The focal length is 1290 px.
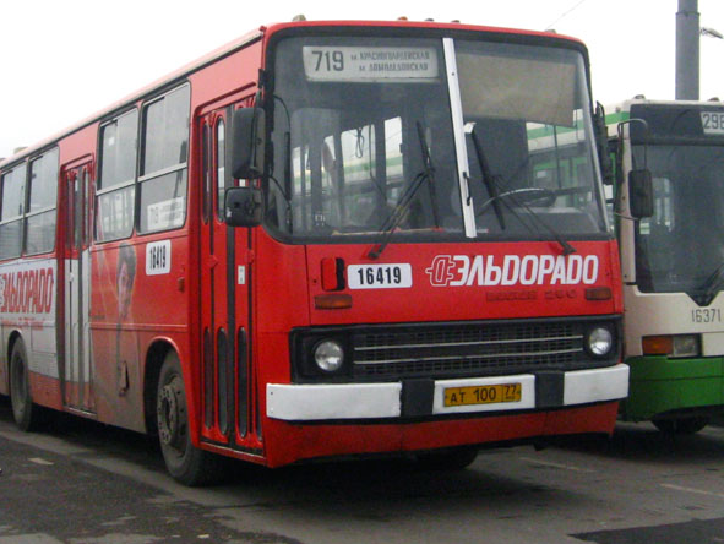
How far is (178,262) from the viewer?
32.3 ft

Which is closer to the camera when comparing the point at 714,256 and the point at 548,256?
the point at 548,256

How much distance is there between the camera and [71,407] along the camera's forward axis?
42.9 feet

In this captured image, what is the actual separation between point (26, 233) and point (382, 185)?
7953mm

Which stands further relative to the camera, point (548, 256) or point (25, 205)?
point (25, 205)

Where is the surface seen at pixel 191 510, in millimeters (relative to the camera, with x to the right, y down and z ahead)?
(-1181, 1650, 9118)

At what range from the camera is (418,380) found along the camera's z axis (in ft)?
26.4

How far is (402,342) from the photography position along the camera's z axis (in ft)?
26.6

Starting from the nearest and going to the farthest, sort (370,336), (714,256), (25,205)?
(370,336) < (714,256) < (25,205)

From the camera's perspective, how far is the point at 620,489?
9.93 m

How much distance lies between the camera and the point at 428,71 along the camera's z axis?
336 inches

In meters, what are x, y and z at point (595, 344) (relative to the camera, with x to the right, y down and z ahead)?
(1.59, 0.49, 8.78)

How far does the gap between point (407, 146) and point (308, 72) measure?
2.63ft

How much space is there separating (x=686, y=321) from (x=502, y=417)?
3251 millimetres

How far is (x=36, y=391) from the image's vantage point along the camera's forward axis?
14507 mm

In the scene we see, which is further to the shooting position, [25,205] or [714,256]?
[25,205]

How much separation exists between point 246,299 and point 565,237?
7.16 feet

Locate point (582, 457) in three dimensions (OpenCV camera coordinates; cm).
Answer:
(204, 172, 1205)

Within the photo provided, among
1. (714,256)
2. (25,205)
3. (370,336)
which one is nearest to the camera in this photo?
(370,336)

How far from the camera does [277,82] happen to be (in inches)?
326

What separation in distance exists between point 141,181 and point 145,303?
3.56 ft

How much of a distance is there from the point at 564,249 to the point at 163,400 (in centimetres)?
354

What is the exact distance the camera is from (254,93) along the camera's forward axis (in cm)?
858
